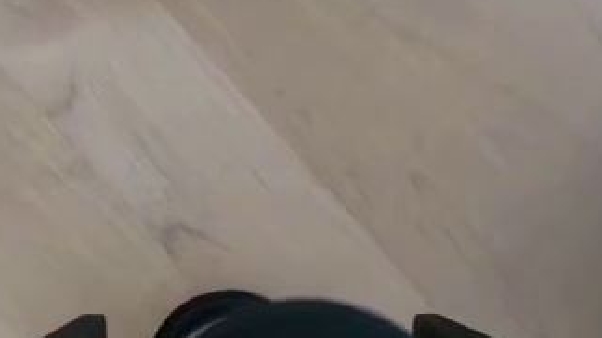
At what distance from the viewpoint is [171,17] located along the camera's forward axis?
179 mm

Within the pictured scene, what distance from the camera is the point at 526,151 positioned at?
19.4 cm

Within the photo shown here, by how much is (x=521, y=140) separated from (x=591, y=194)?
0.027 meters

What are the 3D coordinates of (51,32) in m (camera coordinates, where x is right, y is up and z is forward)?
(-0.073, 0.040, 0.170)

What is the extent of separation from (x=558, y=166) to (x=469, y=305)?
50 millimetres

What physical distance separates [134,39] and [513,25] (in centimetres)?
11.4

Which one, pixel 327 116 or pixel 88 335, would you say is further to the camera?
pixel 327 116

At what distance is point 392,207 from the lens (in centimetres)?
18.2

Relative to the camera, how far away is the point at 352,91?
18.6 centimetres

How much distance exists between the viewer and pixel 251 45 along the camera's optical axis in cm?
18.2

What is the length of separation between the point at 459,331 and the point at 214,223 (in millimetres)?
87

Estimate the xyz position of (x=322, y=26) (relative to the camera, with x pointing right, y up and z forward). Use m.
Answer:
(0.005, 0.042, 0.188)

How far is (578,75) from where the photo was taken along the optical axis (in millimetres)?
202

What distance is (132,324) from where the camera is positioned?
0.160 metres

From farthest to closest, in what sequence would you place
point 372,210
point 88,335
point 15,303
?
1. point 372,210
2. point 15,303
3. point 88,335

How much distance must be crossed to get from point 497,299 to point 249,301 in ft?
0.238

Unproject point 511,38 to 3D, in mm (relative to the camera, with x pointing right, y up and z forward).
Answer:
(62, 39, 200)

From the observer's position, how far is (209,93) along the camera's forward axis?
177 mm

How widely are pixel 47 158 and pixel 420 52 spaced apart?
115mm

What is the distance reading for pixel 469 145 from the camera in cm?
19.1

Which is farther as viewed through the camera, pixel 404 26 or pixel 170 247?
pixel 404 26

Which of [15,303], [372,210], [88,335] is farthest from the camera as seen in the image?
[372,210]
